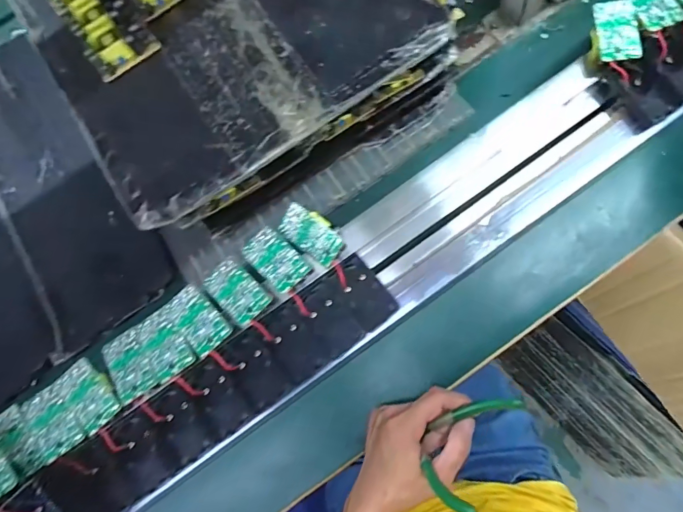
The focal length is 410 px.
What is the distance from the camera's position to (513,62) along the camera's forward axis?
484mm

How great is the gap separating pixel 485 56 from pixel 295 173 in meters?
0.280

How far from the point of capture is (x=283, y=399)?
0.392 meters

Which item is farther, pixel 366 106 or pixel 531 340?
pixel 531 340

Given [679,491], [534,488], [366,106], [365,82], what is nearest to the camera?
[365,82]

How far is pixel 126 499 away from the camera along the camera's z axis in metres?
0.387

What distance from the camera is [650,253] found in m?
0.482

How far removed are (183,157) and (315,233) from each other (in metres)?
0.138

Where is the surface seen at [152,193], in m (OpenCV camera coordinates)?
(-0.170, -0.057, 0.390)

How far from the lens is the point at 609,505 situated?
0.970m

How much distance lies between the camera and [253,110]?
387mm

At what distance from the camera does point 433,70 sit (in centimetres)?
43.2

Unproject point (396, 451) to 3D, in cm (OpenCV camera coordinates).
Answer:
(5.0, 17.4, 35.9)

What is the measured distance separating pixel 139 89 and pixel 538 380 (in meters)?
0.999

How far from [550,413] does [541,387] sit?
85mm

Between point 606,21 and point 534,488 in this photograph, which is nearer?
point 606,21

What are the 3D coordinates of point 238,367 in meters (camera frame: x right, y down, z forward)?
(-0.098, 0.108, 0.407)

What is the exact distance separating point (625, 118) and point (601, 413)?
2.378 ft

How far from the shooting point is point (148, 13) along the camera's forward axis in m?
0.425

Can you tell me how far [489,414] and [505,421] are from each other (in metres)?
0.029

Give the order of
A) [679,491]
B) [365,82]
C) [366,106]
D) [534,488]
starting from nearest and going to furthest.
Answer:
[365,82], [366,106], [534,488], [679,491]

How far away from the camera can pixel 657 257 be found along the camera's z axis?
47.6cm

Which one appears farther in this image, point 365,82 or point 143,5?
point 143,5
